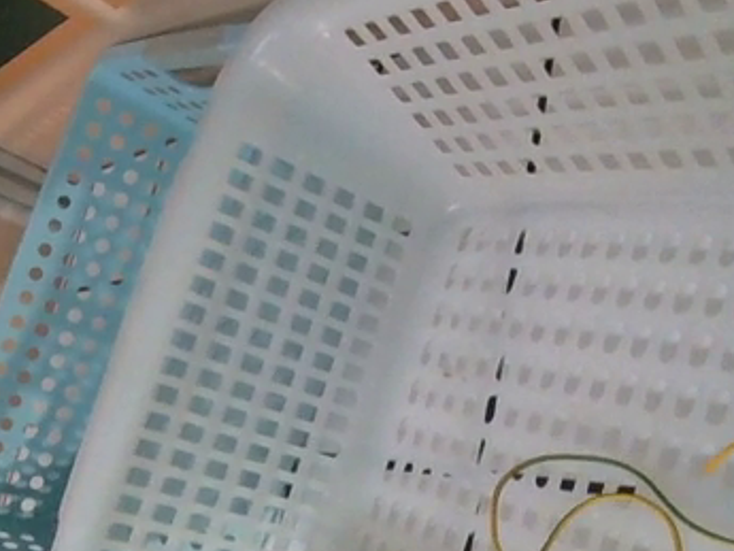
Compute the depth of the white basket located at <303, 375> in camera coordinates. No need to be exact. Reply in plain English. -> Approximately 32cm.
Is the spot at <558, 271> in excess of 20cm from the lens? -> Yep
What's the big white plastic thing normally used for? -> holding and carrying items
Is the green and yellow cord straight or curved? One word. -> curved
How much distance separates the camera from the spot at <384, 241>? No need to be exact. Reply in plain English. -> About 34cm from the camera.
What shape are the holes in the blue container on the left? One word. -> round
